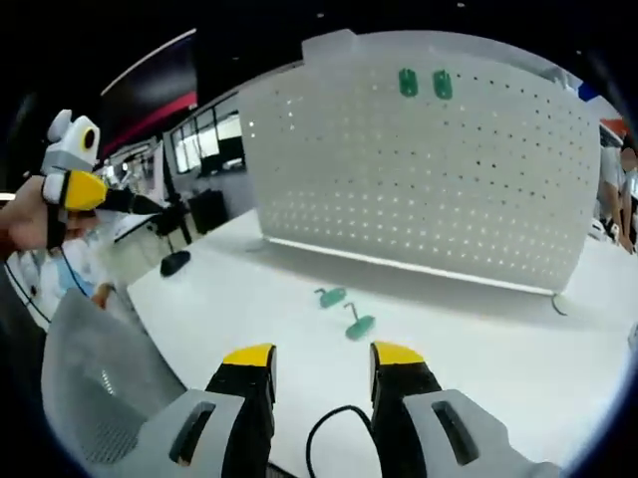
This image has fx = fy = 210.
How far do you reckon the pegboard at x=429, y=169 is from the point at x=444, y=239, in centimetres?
11.7 cm
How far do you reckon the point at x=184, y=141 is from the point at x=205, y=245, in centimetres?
577.2 cm
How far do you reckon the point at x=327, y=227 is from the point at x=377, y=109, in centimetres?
23.8 cm
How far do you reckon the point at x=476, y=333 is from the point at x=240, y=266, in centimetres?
44.9 cm
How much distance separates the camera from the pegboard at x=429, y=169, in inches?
10.6 in
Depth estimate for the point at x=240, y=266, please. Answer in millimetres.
428 mm
